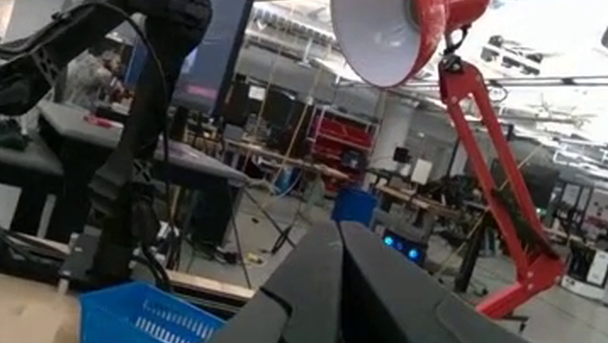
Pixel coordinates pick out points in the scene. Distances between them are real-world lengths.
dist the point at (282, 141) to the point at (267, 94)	0.42m
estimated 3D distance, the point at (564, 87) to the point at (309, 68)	2.27m
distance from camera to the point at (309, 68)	4.73m
